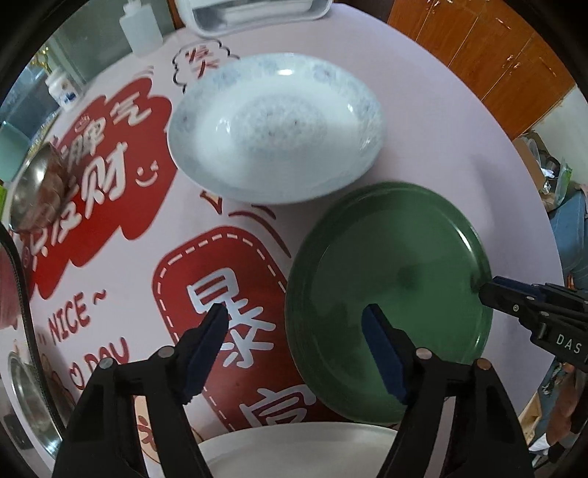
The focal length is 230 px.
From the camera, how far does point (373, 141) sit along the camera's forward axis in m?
0.15

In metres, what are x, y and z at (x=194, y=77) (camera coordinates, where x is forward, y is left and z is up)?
(0.199, 0.121, 0.212)

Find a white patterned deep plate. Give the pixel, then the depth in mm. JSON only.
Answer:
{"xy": [276, 128], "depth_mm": 172}

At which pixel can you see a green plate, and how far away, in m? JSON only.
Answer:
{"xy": [389, 294], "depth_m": 0.145}

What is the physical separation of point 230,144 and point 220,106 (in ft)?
0.17

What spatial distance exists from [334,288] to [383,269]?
3.7cm

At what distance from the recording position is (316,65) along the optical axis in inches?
6.72

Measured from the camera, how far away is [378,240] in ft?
0.49

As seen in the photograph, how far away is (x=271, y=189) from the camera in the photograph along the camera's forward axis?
164mm

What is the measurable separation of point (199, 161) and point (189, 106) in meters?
0.06

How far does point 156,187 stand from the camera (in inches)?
6.51

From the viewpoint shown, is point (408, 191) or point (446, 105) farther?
point (446, 105)

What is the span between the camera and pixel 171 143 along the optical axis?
0.461 ft

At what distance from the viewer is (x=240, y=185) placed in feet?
0.53

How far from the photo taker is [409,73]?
0.22 meters

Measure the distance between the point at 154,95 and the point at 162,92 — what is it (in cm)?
1.2

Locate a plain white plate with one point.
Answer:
(294, 452)

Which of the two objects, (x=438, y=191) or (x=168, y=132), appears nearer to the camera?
(x=168, y=132)

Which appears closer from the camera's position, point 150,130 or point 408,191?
point 408,191

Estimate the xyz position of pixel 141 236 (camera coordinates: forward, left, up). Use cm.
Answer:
(15.6, 12.4, 1.1)
